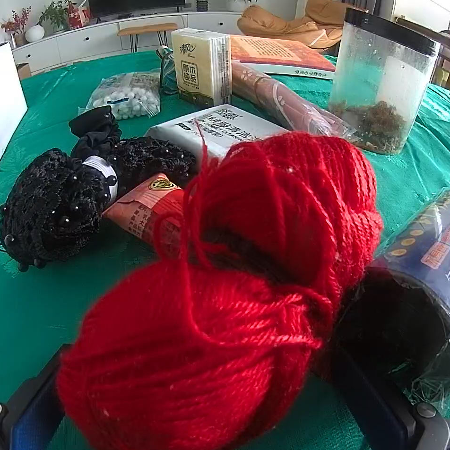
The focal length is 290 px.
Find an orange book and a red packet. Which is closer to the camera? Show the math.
Orange book: at (272, 56), depth ≈ 30.1 cm
Red packet: at (138, 210), depth ≈ 12.7 cm
Comparison: 12.7 < 30.1
Answer: red packet
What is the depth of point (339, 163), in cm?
6.6
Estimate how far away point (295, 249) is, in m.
0.062
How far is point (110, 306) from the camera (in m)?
0.064
